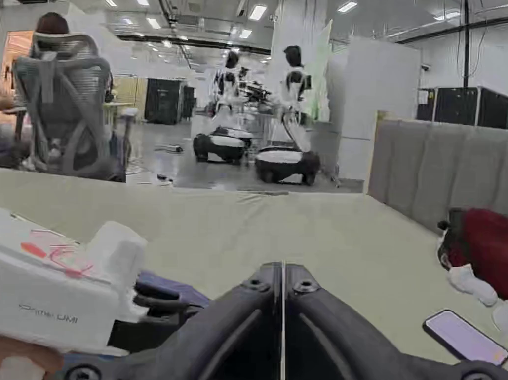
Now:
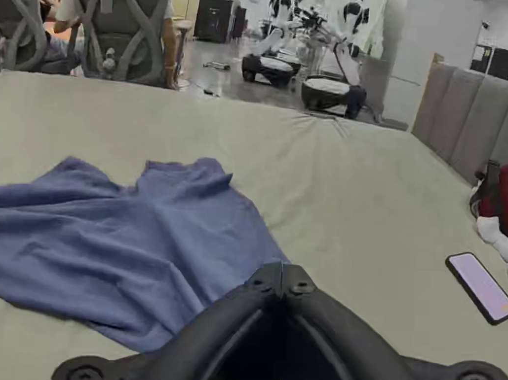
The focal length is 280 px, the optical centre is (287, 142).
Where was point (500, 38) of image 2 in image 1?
[441, 78]
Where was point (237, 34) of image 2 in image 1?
[187, 114]
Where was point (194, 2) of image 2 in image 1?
[142, 84]
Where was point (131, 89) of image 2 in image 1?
[74, 183]
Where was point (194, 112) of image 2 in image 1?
[142, 206]
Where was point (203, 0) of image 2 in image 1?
[151, 82]
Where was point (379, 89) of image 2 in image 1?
[332, 151]
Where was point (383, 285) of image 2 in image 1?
hidden
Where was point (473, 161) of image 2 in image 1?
[434, 211]
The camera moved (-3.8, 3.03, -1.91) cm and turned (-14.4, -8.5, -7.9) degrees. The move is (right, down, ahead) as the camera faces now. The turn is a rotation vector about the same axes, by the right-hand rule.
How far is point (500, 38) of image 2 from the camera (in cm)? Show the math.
Same point in image 1: (441, 78)
Lens distortion: too large to triangulate
Estimated depth ~ 569.9 cm
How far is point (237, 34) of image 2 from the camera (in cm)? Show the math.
Same point in image 1: (187, 114)
Lens distortion: too large to triangulate
Estimated depth ~ 721.8 cm
